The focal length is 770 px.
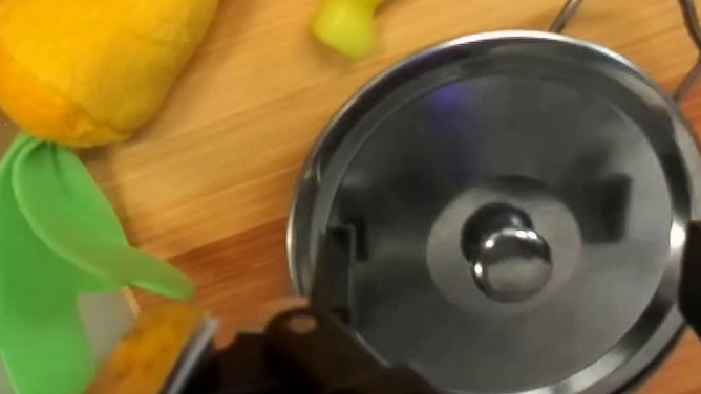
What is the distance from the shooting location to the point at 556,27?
19.0 centimetres

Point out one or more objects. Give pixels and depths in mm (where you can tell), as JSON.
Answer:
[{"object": "silver lid", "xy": [399, 168], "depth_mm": 173}, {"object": "wire handle", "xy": [699, 36]}]

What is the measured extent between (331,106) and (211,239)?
0.049m

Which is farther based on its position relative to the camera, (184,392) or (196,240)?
(196,240)

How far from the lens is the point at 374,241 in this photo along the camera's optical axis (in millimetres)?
178

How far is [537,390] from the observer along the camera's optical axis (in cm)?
18.0

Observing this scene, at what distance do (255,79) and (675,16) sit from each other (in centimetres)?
10.9

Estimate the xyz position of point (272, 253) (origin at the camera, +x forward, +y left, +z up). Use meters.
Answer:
(0.214, 0.021, -0.015)

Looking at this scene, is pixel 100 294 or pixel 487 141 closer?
pixel 487 141

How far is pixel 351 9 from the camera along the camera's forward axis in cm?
17.7

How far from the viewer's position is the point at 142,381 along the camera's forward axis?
0.106 m

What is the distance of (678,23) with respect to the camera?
0.631ft

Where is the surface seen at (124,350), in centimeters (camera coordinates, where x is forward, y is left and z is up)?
(11.4, 3.2, -2.2)

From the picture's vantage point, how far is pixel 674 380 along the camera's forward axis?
0.728ft

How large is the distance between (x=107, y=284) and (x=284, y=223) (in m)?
0.051

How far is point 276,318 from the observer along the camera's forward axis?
121 mm

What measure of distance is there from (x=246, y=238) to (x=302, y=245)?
34 mm
